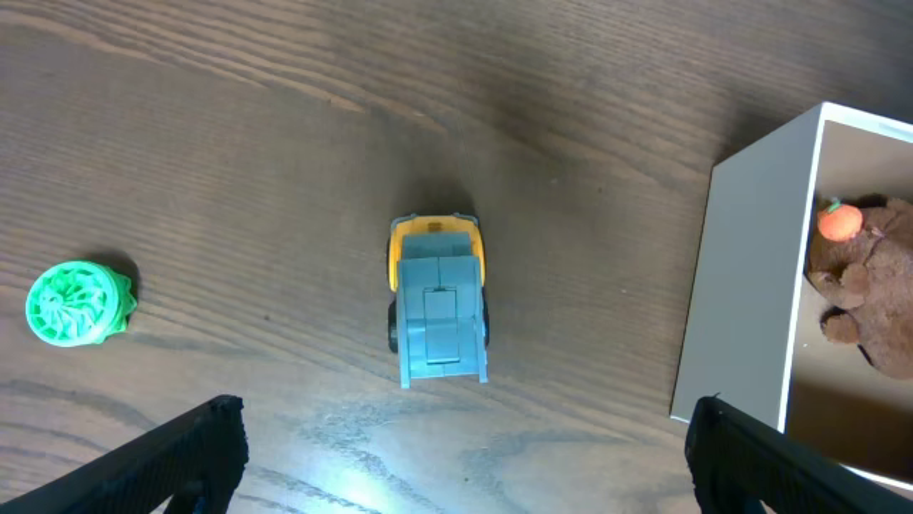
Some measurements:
Q: If the plush toy at (860, 252) slides left in the image, does the sideways gap between it and the round green toy at (80, 301) get smaller? Answer in JSON.
A: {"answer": "yes"}
Q: Suppose the robot is aiming for the round green toy at (80, 301) but is positioned above the plush toy at (860, 252) by mistake. To fix this, should it move left or right? Answer in JSON.
A: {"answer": "left"}
